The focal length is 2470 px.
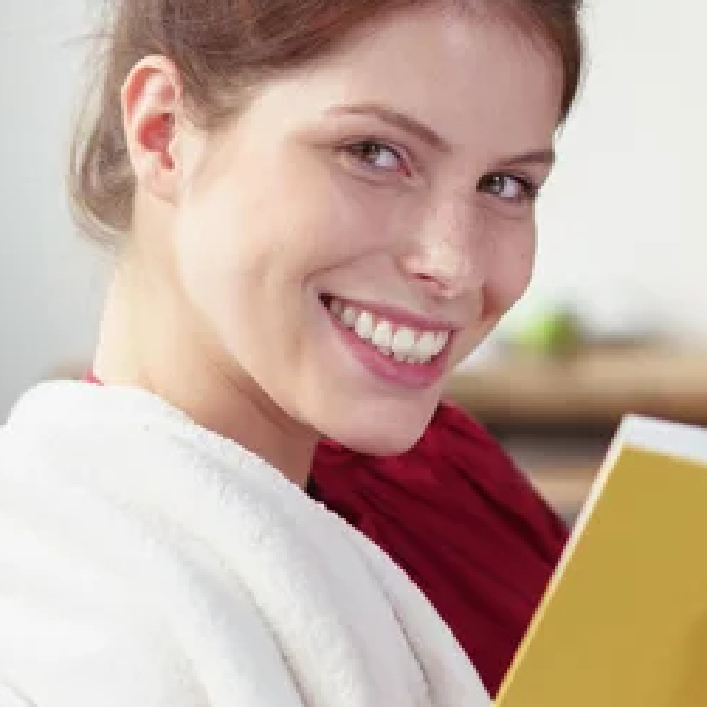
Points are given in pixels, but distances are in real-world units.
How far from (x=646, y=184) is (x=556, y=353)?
659 mm

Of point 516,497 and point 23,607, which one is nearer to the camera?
point 23,607

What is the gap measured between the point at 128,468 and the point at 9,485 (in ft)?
0.17

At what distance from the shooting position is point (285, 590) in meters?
0.98

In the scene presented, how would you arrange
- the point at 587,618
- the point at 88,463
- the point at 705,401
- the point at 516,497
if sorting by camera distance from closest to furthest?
the point at 587,618, the point at 88,463, the point at 516,497, the point at 705,401

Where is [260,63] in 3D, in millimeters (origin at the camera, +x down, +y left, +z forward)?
(-126, 40, 1095)

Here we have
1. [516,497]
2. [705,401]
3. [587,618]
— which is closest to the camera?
[587,618]

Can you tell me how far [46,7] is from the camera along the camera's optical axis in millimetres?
4331

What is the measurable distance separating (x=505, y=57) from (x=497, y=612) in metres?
0.36

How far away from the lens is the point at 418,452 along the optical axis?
4.63ft

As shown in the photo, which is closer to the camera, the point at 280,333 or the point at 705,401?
the point at 280,333

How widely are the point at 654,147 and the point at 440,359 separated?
2965mm

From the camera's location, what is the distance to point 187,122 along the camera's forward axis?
3.73 ft

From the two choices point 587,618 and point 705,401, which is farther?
point 705,401

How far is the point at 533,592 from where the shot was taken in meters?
1.36

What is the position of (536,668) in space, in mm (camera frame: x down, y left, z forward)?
(113, -66, 883)

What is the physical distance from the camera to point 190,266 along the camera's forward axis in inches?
44.0

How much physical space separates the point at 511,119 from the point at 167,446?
0.69 feet

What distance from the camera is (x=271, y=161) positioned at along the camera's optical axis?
1.09 m

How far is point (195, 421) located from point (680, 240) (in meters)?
2.97

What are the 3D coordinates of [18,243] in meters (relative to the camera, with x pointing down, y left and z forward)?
(-0.19, 0.59, 4.42)

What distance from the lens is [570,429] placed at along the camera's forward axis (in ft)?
10.5

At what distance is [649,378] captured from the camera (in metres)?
3.21
